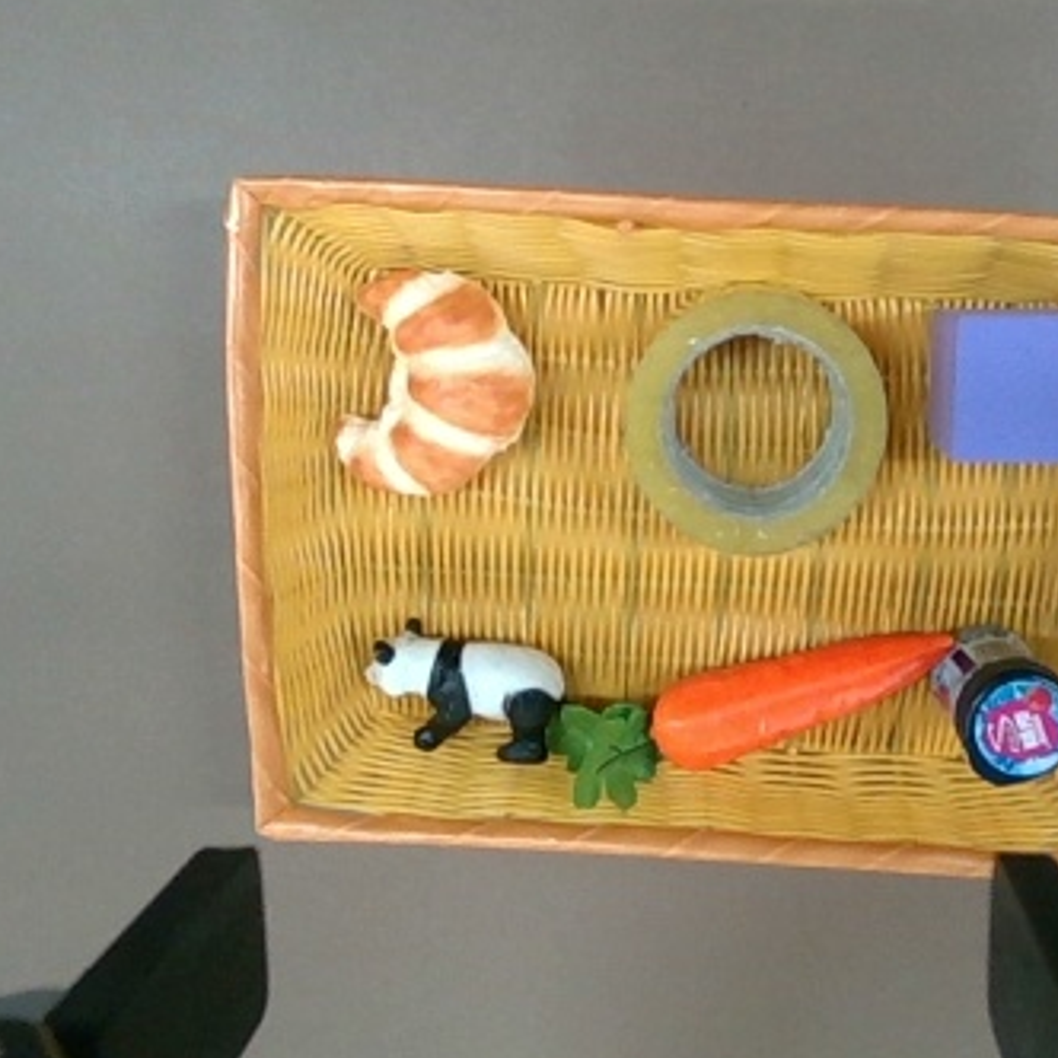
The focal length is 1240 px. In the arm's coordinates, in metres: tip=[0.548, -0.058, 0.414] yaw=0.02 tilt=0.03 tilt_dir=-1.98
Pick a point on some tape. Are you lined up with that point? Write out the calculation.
Tape: at (740, 517)
Spot straight below the gripper: (691, 509)
Gap right in the picture ≈ 0.021 m
Gap up in the picture ≈ -0.003 m
Picture right, in the arm's axes = (cos(yaw), sin(yaw)) = (cos(0.02), sin(0.02)) = (1.000, 0.020)
Picture up, in the arm's axes = (-sin(yaw), cos(yaw)) = (-0.020, 1.000)
Move = gap right × picture right + gap up × picture up = 0.021 × (1.000, 0.020) + (-0.003) × (-0.020, 1.000) = (0.021, -0.003) m
Goal = tip + move = (0.548, -0.058) + (0.021, -0.003) = (0.569, -0.061) m
Length of the move = √(0.021² + (-0.003)²) = 0.021 m
Lined up (within 0.02 m)? 0.021 ≥ 0.02, so no
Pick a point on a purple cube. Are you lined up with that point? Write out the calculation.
Purple cube: at (1018, 380)
Spot straight below the gripper: (691, 509)
Gap right in the picture ≈ 0.134 m
Gap up in the picture ≈ 0.052 m
Picture right, in the arm's axes = (cos(yaw), sin(yaw)) = (cos(0.02), sin(0.02)) = (1.000, 0.020)
Picture up, in the arm's axes = (-sin(yaw), cos(yaw)) = (-0.020, 1.000)
Move = gap right × picture right + gap up × picture up = 0.134 × (1.000, 0.020) + 0.052 × (-0.020, 1.000) = (0.133, 0.055) m
Goal = tip + move = (0.548, -0.058) + (0.133, 0.055) = (0.681, -0.003) m
Length of the move = √(0.133² + 0.055²) = 0.144 m
Lined up (within 0.02 m)? 0.144 ≥ 0.02, so no
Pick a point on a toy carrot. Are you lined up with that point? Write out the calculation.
Toy carrot: at (718, 715)
Spot straight below the gripper: (691, 509)
Gap right in the picture ≈ 0.009 m
Gap up in the picture ≈ -0.097 m
Picture right, in the arm's axes = (cos(yaw), sin(yaw)) = (cos(0.02), sin(0.02)) = (1.000, 0.020)
Picture up, in the arm's axes = (-sin(yaw), cos(yaw)) = (-0.020, 1.000)
Move = gap right × picture right + gap up × picture up = 0.009 × (1.000, 0.020) + (-0.097) × (-0.020, 1.000) = (0.011, -0.097) m
Goal = tip + move = (0.548, -0.058) + (0.011, -0.097) = (0.559, -0.155) m
Length of the move = √(0.011² + (-0.097)²) = 0.098 m
Lined up (within 0.02 m)? 0.098 ≥ 0.02, so no
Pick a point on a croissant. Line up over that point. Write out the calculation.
Croissant: at (463, 380)
Spot straight below the gripper: (691, 509)
Gap right in the picture ≈ -0.095 m
Gap up in the picture ≈ 0.057 m
Picture right, in the arm's axes = (cos(yaw), sin(yaw)) = (cos(0.02), sin(0.02)) = (1.000, 0.020)
Picture up, in the arm's axes = (-sin(yaw), cos(yaw)) = (-0.020, 1.000)
Move = gap right × picture right + gap up × picture up = -0.095 × (1.000, 0.020) + 0.057 × (-0.020, 1.000) = (-0.096, 0.055) m
Goal = tip + move = (0.548, -0.058) + (-0.096, 0.055) = (0.452, -0.003) m
Length of the move = √((-0.096)² + 0.055²) = 0.111 m
Lined up before moving (within 0.02 m)? 0.111 ≥ 0.02, so no
